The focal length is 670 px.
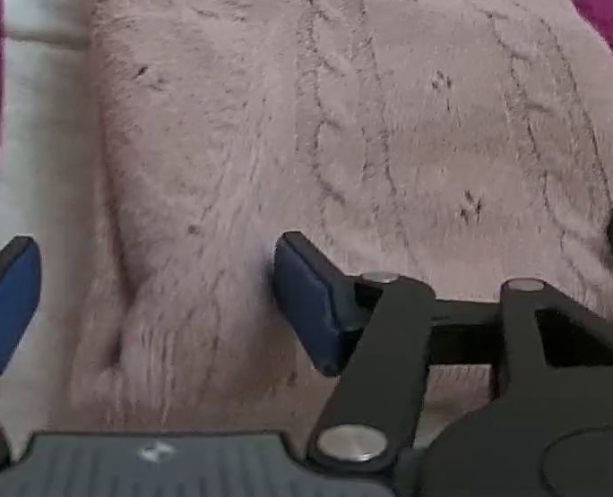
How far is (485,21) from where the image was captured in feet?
0.815

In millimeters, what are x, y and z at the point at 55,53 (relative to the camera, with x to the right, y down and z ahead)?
(-90, -69, 219)

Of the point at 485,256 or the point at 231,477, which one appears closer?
the point at 231,477

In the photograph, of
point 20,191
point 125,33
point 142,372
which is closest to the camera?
point 142,372

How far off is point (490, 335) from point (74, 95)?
0.173m

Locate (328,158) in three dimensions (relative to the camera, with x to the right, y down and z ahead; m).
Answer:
(0.007, -0.027, 0.201)

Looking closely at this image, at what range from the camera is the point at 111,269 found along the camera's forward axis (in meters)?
0.160

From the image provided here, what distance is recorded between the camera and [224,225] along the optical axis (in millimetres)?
160

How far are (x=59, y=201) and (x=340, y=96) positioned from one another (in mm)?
97

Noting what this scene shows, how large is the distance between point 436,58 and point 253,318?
13.0cm

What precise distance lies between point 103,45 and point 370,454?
141 millimetres

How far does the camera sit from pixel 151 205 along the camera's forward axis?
15.7 centimetres

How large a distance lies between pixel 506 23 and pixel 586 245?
0.316ft

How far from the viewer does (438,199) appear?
21.1cm

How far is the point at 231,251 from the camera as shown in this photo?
15.8 cm

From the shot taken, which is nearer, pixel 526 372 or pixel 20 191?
pixel 526 372

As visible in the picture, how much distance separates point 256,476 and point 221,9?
0.587 ft

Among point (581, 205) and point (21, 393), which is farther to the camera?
point (581, 205)

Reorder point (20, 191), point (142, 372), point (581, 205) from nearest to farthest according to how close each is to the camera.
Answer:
point (142, 372) < point (20, 191) < point (581, 205)

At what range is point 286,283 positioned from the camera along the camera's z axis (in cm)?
14.0

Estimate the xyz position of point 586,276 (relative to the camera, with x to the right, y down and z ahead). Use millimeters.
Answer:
(91, 13, 204)

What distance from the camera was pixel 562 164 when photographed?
22.8 cm

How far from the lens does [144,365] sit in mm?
141
